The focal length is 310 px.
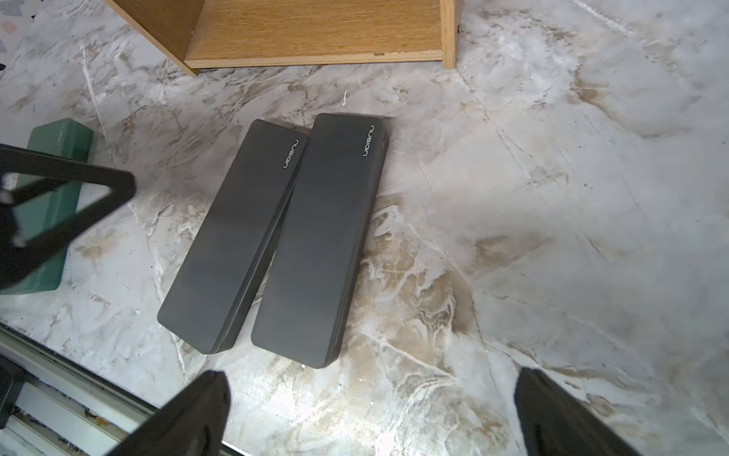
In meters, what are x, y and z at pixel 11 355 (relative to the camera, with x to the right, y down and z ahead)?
(-0.383, 0.129, 0.353)

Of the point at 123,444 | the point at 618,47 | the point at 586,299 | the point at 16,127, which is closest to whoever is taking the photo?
the point at 123,444

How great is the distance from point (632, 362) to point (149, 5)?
51.1cm

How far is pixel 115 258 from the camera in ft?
1.13

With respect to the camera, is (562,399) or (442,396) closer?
(562,399)

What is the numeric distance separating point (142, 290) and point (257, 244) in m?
0.15

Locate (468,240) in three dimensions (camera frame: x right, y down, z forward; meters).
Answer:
(0.084, 0.009, 0.244)

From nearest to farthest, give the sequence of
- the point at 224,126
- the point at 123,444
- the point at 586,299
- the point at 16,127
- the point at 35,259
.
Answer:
the point at 123,444
the point at 35,259
the point at 586,299
the point at 224,126
the point at 16,127

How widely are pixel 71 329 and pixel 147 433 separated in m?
0.38

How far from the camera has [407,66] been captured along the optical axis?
295 millimetres

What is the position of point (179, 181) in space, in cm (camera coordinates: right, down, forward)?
(-20.5, -4.9, 34.5)

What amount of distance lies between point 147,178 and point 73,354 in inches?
7.25

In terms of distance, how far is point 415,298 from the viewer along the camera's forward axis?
0.25 metres

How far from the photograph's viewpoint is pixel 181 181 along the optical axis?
34.4 centimetres

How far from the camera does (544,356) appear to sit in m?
0.21

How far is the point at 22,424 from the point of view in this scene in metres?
0.33

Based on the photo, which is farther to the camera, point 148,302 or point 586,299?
point 148,302

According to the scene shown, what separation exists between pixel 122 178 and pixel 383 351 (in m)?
0.21

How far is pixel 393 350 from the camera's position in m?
0.24

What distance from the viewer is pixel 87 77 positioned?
441 millimetres

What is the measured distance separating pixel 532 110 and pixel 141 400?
0.43 m

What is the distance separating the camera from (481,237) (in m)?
0.24

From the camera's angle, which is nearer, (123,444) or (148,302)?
(123,444)
